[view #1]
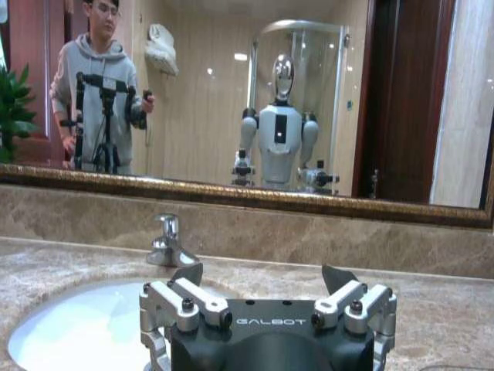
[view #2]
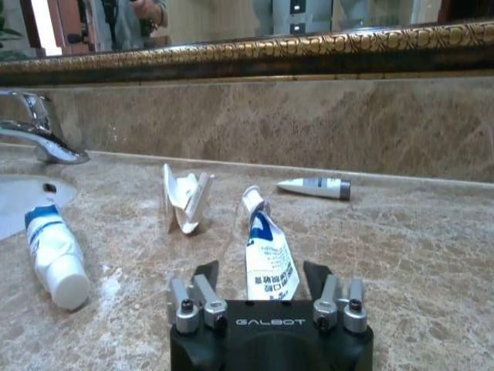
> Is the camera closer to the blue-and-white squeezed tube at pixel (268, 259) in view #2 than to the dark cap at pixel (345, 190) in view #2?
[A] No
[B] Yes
[B]
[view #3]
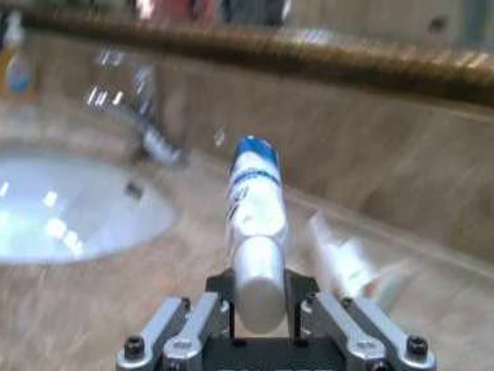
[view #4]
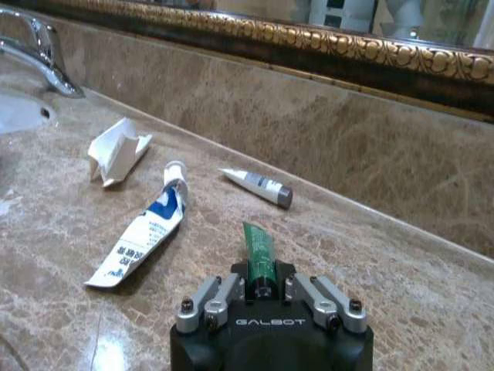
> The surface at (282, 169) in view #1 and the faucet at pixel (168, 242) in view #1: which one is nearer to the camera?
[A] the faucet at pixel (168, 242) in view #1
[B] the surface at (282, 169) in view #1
[A]
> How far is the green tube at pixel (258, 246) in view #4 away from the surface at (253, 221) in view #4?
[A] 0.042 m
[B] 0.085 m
[B]
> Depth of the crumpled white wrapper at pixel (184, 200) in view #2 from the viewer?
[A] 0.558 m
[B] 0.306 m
[B]
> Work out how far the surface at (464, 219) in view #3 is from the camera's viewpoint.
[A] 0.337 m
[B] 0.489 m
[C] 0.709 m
[B]
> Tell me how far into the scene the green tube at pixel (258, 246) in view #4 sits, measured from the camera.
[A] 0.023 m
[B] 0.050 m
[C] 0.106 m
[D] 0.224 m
[D]
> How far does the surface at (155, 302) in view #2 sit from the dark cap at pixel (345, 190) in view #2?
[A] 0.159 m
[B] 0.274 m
[B]
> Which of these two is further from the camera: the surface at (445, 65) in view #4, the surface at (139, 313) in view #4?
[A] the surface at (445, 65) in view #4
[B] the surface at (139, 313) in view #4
[A]
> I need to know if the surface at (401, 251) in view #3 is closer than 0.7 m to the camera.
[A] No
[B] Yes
[B]
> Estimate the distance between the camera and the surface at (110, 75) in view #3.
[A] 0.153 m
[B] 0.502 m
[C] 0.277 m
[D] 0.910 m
[D]
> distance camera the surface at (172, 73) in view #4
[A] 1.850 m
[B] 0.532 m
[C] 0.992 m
[B]
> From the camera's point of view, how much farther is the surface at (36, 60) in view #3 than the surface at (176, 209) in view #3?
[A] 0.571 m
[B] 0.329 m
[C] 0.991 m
[A]
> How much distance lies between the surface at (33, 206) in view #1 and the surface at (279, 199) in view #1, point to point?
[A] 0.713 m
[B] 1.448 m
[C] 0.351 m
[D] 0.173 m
[C]
